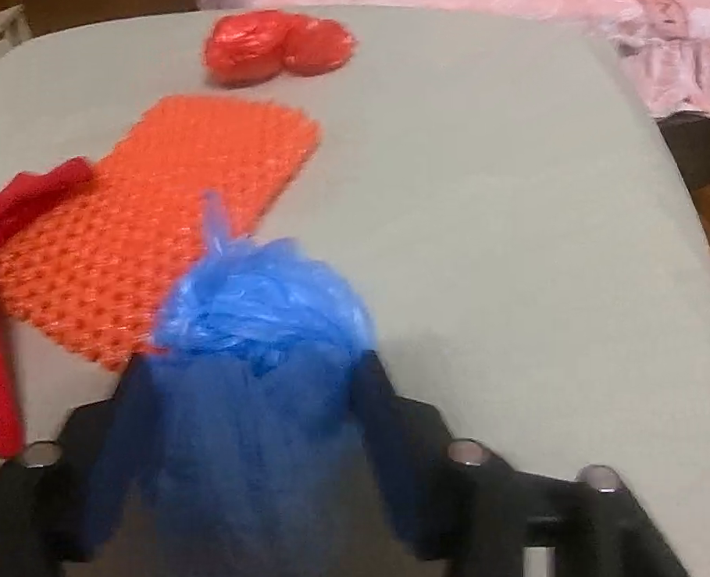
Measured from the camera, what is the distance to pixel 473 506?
0.069 metres

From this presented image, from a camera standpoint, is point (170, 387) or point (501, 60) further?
point (501, 60)

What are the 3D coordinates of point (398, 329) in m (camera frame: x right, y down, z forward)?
(0.015, 0.014, 0.162)

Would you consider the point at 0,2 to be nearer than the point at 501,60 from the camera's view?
No

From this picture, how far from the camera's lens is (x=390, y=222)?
192 mm

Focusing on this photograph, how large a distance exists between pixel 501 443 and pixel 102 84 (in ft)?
1.083

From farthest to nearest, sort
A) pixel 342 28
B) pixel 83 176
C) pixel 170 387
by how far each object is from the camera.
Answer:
pixel 342 28, pixel 83 176, pixel 170 387

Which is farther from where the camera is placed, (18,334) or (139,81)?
(139,81)

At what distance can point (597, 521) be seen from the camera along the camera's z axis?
0.065 meters

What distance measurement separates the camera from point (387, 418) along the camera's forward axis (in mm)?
92

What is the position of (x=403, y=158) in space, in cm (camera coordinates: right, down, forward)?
(2.4, -6.0, 21.8)

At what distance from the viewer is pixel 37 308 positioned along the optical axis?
0.490 ft

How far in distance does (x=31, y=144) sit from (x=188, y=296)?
215 mm

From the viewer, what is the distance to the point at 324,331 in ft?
0.424

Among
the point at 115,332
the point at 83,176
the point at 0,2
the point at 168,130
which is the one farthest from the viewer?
the point at 0,2

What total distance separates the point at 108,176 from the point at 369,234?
11.9cm

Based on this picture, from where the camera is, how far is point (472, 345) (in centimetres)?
15.8

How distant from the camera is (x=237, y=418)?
10.7 cm

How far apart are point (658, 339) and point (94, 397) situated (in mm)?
204

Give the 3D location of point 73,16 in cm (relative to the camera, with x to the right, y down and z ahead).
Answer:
(-150.2, -150.9, 199.8)

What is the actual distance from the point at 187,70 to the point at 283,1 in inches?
11.44

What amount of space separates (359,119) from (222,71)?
0.282ft

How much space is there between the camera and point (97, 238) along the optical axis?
0.550ft
